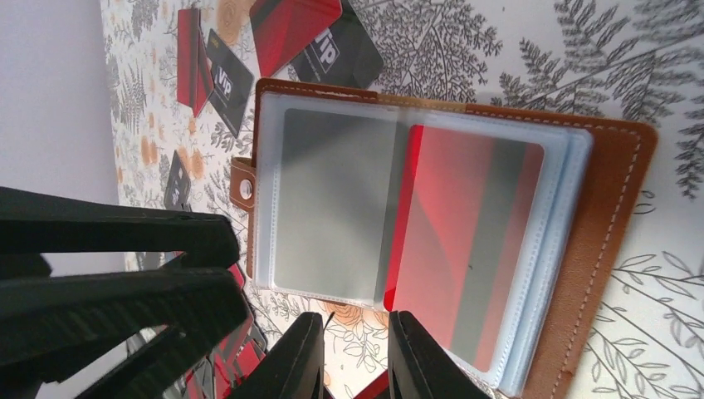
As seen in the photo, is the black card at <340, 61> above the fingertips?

Yes.

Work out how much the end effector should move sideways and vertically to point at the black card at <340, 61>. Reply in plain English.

Jog 1.2 cm to the left and 5.8 cm up.

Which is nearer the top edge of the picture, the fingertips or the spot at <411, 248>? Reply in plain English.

The spot at <411, 248> is nearer the top of the picture than the fingertips.

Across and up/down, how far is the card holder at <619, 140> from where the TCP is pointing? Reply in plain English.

Move 7.3 cm to the right and 4.4 cm up.

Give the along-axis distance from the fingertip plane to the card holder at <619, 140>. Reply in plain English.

About 2.9 cm.

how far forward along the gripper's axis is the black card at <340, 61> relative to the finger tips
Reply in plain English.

About 12.7 cm, forward only.

